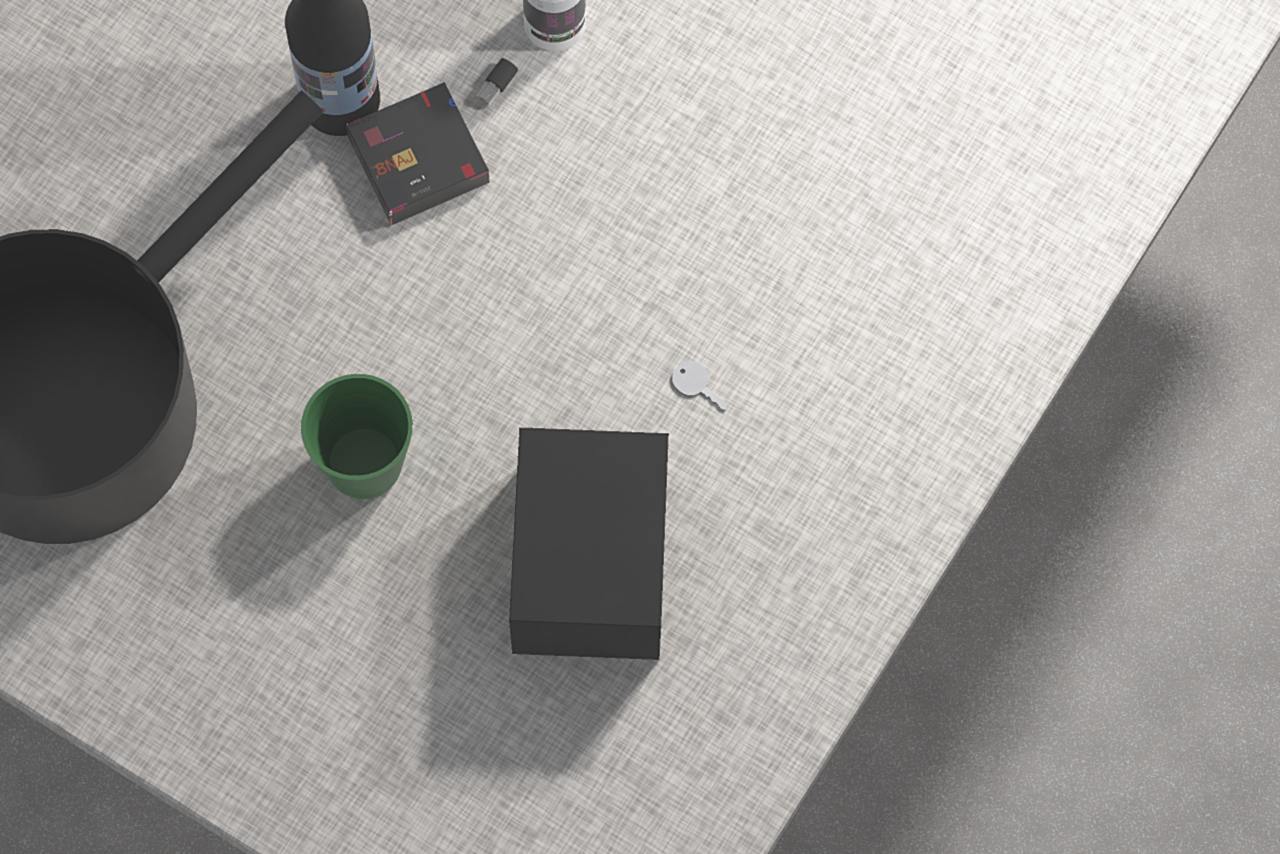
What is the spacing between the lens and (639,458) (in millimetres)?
2534

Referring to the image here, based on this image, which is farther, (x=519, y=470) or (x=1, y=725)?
(x=1, y=725)

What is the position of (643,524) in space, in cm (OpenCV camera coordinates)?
(0.2, 6.7, 251.9)

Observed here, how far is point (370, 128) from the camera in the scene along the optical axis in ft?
8.79

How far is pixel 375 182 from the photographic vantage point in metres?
2.67

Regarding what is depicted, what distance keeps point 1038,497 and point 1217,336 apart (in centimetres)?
23.9

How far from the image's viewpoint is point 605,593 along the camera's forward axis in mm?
2503

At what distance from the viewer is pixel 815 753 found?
2.56 metres

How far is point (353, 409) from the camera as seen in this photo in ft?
8.53

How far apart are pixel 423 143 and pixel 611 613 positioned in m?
0.41

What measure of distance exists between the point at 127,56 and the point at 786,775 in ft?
2.41

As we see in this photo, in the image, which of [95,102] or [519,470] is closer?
[519,470]

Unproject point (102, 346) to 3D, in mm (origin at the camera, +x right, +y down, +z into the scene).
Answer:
(-391, -59, 2646)

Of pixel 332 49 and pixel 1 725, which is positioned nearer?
pixel 332 49

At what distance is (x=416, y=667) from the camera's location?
257.6 cm

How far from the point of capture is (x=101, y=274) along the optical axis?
2.61 meters

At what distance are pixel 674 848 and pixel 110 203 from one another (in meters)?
0.64
